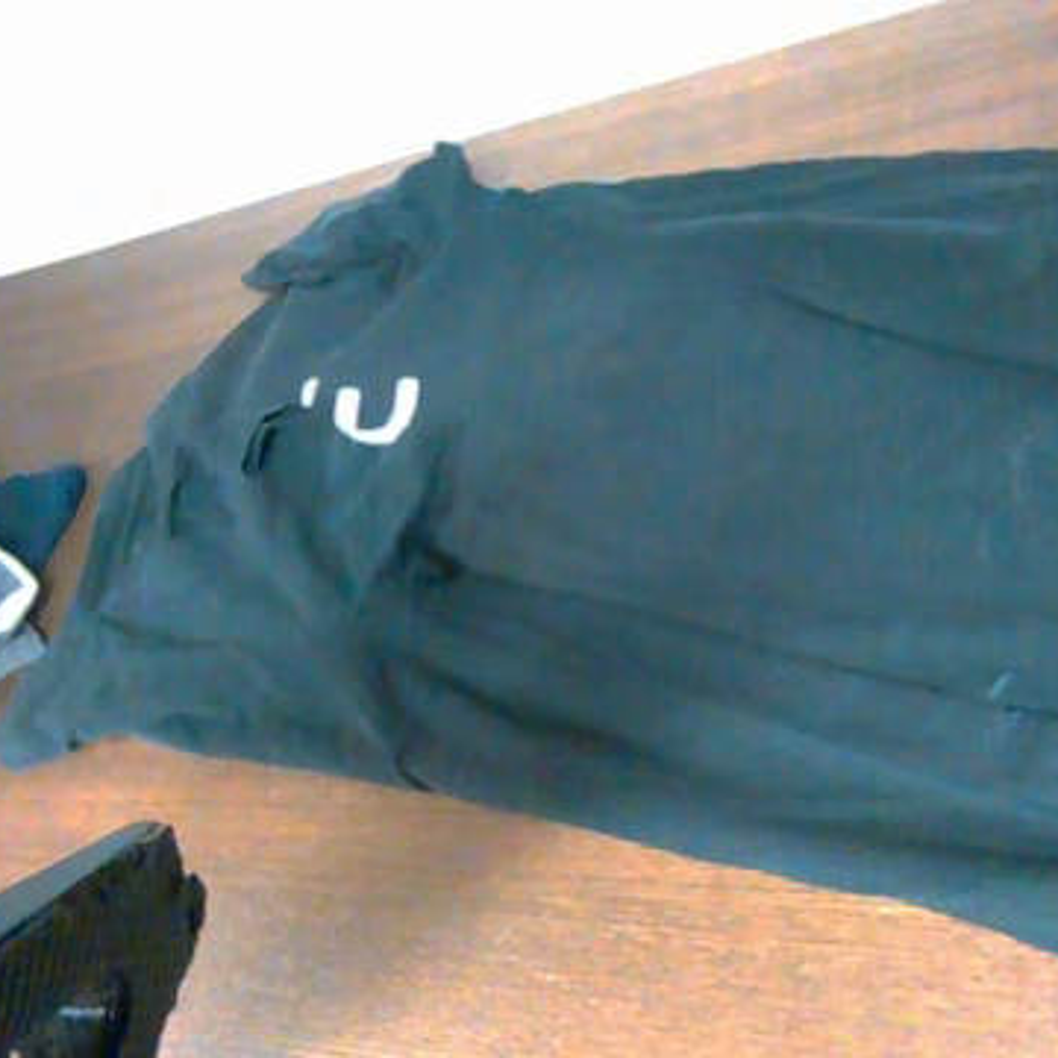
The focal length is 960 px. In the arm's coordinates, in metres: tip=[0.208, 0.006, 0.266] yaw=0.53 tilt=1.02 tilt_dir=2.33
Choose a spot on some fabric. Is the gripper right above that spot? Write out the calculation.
Fabric: at (897, 553)
Spot straight below the gripper: (925, 1044)
Gap right in the picture ≈ 0.015 m (measured parallel to the ground, though from here the point appears left of the landing spot)
Gap up in the picture ≈ 0.184 m
Picture right, in the arm's axes = (cos(yaw), sin(yaw)) = (cos(0.53), sin(0.53)) = (0.863, 0.506)
Picture up, in the arm's axes = (-sin(yaw), cos(yaw)) = (-0.506, 0.863)
Move = gap right × picture right + gap up × picture up = 0.015 × (0.863, 0.506) + 0.184 × (-0.506, 0.863) = (-0.080, 0.166) m
Goal = tip + move = (0.208, 0.006) + (-0.080, 0.166) = (0.128, 0.172) m
Length of the move = √((-0.080)² + 0.166²) = 0.184 m
Lined up (within 0.02 m)? 0.184 ≥ 0.02, so no
